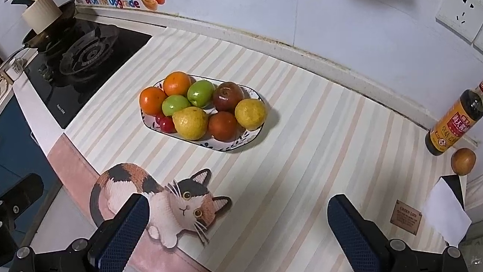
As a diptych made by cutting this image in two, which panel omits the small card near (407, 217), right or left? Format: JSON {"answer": "left"}
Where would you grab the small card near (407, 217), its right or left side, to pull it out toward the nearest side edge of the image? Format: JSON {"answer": "right"}
